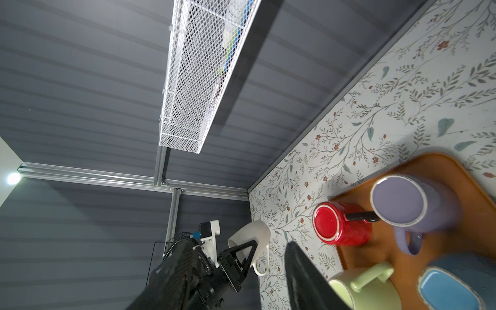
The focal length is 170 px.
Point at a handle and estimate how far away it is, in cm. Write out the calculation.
Pixel: (381, 270)
Edge pixels: (352, 289), (392, 266)
Size in the image = sqrt((392 - 352)^2 + (289 - 266)^2) = 46 px
Actual size: about 8.3 cm
Depth = focal length * actual size / size in the image = 170 * 8.3 / 46 = 30.7 cm
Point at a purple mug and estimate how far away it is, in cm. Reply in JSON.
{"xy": [416, 203], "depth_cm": 24.7}
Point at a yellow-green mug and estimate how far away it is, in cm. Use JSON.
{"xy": [364, 287], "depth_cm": 29.6}
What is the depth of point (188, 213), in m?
0.83
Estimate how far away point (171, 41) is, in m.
0.28
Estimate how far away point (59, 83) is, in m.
0.43
